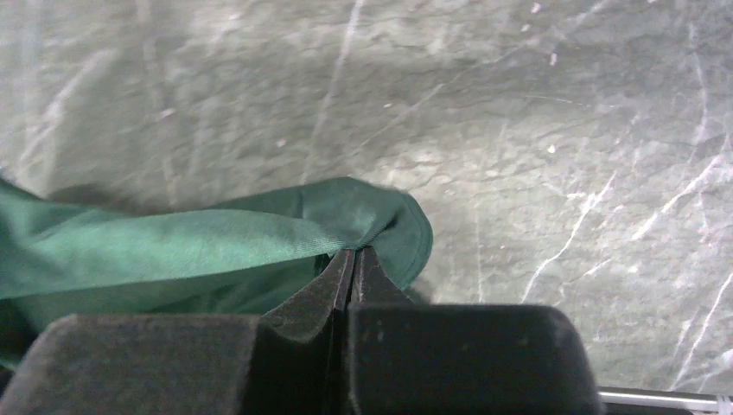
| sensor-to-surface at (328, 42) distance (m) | 0.303 |
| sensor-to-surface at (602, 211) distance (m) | 0.298 |
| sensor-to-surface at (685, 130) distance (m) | 0.275 |
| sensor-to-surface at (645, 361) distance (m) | 0.319 |
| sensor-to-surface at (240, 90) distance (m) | 0.324 |
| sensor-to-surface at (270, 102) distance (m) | 0.322 |
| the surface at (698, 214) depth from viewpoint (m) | 0.287 |
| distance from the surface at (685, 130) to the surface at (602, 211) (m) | 0.081 |
